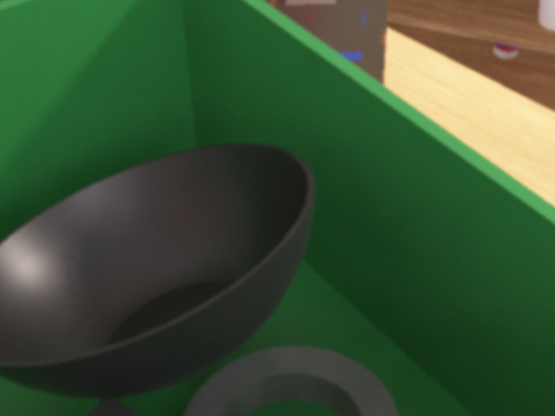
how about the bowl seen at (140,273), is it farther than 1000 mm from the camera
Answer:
no
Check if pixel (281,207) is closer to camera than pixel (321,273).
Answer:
yes
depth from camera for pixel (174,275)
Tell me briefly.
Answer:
Somewhere near 559 mm.
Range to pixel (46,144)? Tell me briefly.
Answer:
Maybe 625 mm.
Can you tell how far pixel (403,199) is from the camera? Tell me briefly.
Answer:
Roughly 514 mm from the viewpoint.
